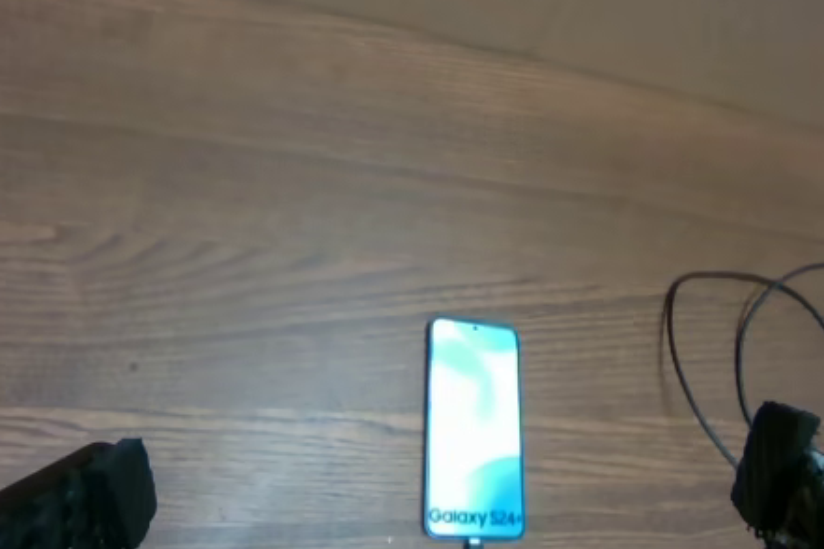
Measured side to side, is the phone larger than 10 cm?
No
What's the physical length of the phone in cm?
15.5 cm
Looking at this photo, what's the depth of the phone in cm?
44.5 cm
